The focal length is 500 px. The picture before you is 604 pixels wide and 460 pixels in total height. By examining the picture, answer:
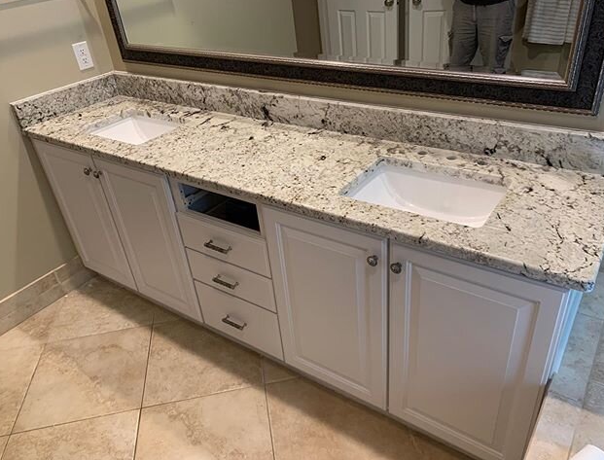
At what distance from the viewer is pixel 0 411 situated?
189cm

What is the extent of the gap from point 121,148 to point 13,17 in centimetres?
71

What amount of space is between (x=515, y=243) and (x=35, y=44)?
195 centimetres

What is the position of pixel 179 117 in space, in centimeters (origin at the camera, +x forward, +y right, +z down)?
(202, -49, -45)

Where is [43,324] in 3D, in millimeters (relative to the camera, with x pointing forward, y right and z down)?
(2283, -1175, 428)

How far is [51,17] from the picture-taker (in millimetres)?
2041

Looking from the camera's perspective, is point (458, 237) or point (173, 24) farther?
point (173, 24)

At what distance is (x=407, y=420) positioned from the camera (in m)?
1.57

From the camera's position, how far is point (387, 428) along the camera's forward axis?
5.56 ft

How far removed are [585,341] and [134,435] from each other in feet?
4.79

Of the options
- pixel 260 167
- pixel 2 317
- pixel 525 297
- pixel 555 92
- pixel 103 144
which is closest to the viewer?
pixel 525 297

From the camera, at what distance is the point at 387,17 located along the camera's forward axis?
1458mm

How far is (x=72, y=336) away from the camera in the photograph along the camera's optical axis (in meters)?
2.20

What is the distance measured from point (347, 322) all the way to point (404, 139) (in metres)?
0.60

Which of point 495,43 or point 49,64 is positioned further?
point 49,64

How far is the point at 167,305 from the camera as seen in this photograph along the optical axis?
2.13 m

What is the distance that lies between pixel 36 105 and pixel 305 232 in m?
1.39

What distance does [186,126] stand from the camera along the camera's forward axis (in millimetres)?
1930

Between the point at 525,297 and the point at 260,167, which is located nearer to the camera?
the point at 525,297

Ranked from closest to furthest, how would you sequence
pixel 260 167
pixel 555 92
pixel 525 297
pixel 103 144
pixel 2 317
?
pixel 525 297
pixel 555 92
pixel 260 167
pixel 103 144
pixel 2 317

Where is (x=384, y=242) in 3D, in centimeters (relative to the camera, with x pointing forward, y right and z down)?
(125, 21, 3)

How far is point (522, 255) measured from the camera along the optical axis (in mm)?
1060

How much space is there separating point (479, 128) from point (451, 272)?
0.50 meters
